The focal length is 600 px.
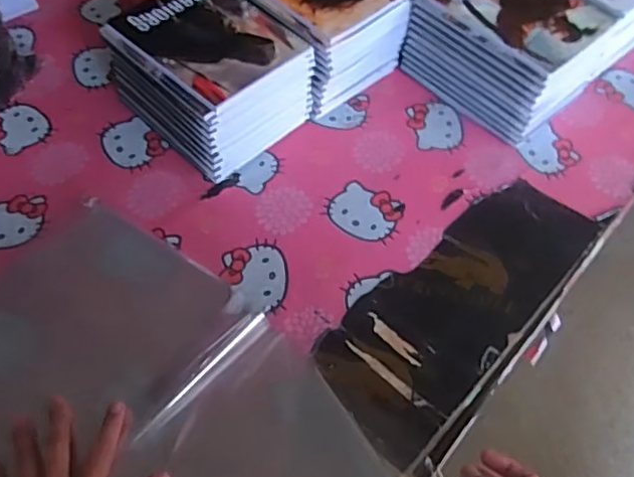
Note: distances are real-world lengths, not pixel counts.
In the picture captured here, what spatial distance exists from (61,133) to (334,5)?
385 mm

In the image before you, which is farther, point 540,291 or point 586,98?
point 586,98

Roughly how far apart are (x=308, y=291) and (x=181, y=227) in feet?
0.552

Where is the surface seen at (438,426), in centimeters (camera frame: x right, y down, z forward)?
(11.6, 17.8, 57.8)

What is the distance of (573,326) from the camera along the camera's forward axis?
160.2 centimetres

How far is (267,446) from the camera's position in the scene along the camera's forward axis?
56.4cm

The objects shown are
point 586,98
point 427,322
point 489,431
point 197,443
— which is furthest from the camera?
point 489,431

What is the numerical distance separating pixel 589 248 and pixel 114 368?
53.5 centimetres

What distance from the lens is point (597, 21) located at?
734mm

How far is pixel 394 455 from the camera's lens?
1.824 ft

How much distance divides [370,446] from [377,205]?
11.02 inches

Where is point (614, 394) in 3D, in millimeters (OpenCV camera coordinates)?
(756, 396, 1537)

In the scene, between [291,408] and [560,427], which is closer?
[291,408]

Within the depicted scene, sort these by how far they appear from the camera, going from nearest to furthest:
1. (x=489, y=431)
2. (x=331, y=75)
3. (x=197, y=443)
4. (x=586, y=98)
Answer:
(x=197, y=443)
(x=331, y=75)
(x=586, y=98)
(x=489, y=431)

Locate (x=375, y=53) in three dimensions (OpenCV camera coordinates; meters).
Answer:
(0.078, -0.247, 0.786)

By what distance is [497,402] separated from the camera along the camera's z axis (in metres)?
1.496

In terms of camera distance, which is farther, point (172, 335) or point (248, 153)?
point (248, 153)

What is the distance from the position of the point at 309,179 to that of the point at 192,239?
16.1 centimetres

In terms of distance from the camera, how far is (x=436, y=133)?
2.567ft

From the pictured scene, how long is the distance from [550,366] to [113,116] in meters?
1.245

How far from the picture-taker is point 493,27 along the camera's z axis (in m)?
0.714

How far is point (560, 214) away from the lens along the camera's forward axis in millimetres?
713

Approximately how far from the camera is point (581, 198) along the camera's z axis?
730 millimetres
